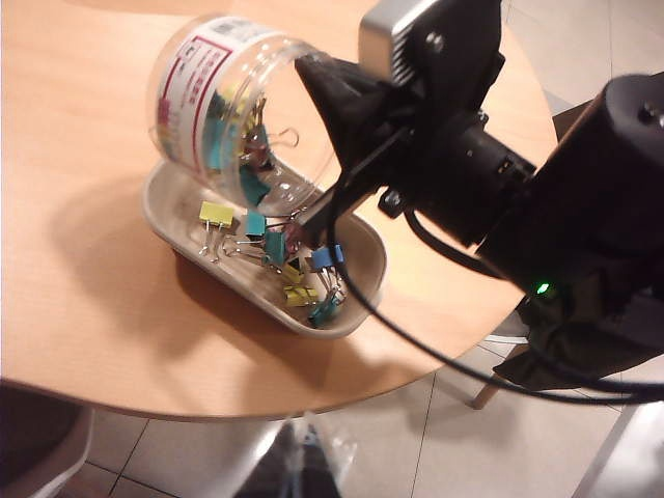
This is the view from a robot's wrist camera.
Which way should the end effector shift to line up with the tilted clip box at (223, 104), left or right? Easy: left.
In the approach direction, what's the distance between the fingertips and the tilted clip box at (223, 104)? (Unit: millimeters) Something like 184 millimeters.
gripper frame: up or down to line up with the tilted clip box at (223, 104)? Shift up.
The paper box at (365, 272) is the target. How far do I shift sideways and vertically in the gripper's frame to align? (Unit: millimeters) Move 27 millimeters to the right and 121 millimeters down.
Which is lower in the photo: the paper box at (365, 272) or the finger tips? The finger tips are lower in the photo.
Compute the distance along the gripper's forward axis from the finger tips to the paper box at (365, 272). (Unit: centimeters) 26.0 centimeters from the fingertips.
